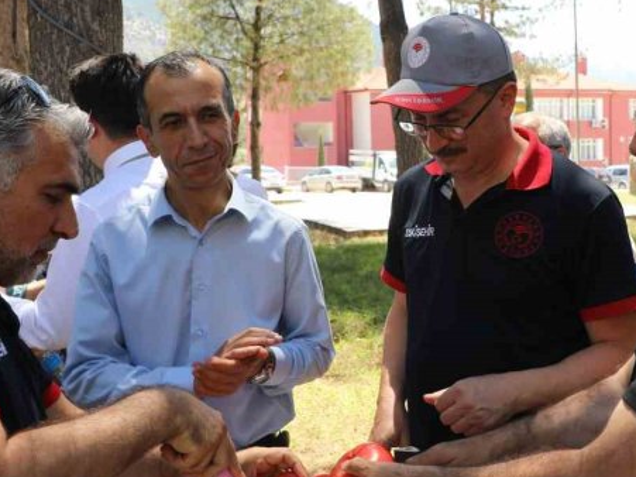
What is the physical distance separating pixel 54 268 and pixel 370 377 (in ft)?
15.0

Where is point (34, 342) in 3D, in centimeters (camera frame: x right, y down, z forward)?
(-104, 38, 379)

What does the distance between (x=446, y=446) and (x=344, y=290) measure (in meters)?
8.29

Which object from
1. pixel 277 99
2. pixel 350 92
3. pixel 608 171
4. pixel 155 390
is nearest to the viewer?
pixel 155 390

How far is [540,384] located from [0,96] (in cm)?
152

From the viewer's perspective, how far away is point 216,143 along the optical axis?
3.19 meters

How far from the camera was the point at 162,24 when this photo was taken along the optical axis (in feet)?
108

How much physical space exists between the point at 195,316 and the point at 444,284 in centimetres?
78

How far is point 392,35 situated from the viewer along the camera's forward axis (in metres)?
8.21

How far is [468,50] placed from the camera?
9.53 feet

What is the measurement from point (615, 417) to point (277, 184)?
4216 cm

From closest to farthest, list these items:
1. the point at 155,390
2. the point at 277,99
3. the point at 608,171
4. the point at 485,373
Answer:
the point at 155,390
the point at 485,373
the point at 277,99
the point at 608,171

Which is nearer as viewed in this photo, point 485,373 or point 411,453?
point 411,453

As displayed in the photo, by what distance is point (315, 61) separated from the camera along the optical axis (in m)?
29.4

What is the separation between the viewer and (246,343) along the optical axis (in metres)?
2.87

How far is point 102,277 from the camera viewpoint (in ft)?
10.3

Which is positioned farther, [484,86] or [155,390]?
[484,86]

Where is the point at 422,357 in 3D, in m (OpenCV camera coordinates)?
(0.32, 0.36, 2.98)

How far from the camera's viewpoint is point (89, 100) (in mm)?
4223

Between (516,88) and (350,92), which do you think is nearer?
(516,88)

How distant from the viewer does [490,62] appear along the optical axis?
2913 mm

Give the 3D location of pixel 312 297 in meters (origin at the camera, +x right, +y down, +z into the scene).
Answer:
(-0.02, 0.19, 3.23)

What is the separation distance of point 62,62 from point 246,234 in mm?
2912
